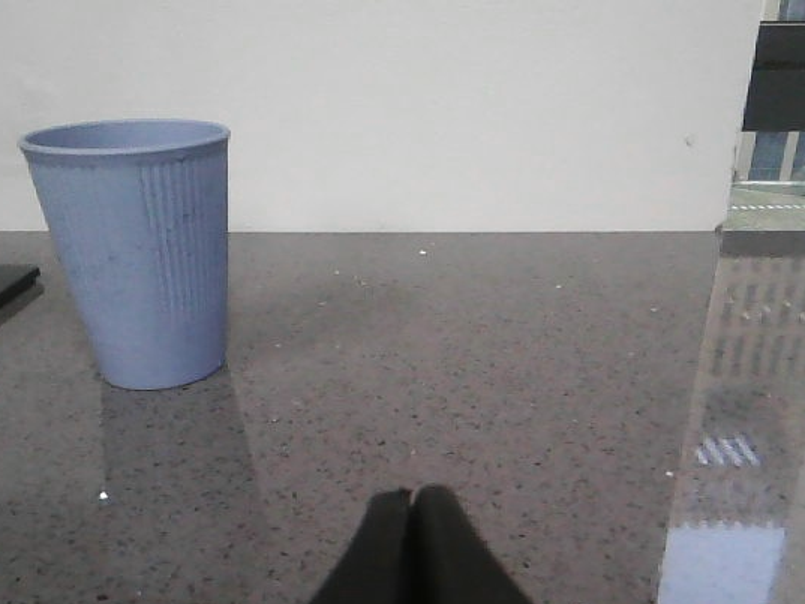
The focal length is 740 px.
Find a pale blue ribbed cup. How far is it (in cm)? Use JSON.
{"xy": [137, 252], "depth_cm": 29.5}
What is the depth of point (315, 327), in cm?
40.2
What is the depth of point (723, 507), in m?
0.262
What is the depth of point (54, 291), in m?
0.447
